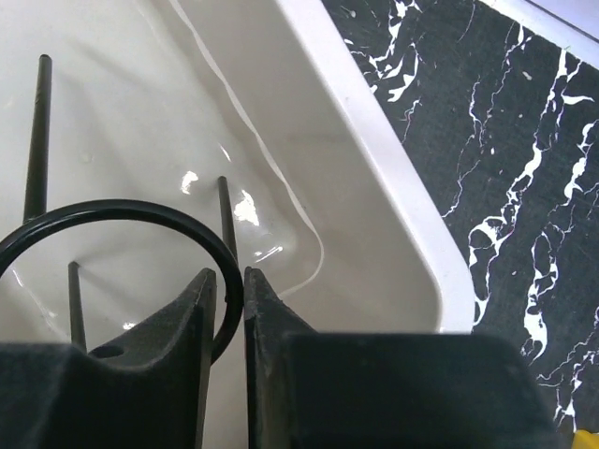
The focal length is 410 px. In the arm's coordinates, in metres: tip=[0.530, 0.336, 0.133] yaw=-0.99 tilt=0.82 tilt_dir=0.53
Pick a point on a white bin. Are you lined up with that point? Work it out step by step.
White bin: at (385, 178)
Going straight down, the gripper lands at: (228, 276)
Error right in the image ≈ 0.044 m
Error up in the image ≈ 0.033 m
Image right, in the arm's axes = (cos(yaw), sin(yaw)) = (cos(-0.99), sin(-0.99)) = (0.549, -0.836)
Image up, in the arm's axes = (-sin(yaw), cos(yaw)) = (0.836, 0.549)
Move = error right × image right + error up × image up = 0.044 × (0.549, -0.836) + 0.033 × (0.836, 0.549) = (0.052, -0.019) m
Target = tip + move = (0.530, 0.336) + (0.052, -0.019) = (0.582, 0.317) m
Distance to move = √(0.052² + (-0.019)²) = 0.055 m
Lined up (within 0.02 m)? 0.055 ≥ 0.02, so no
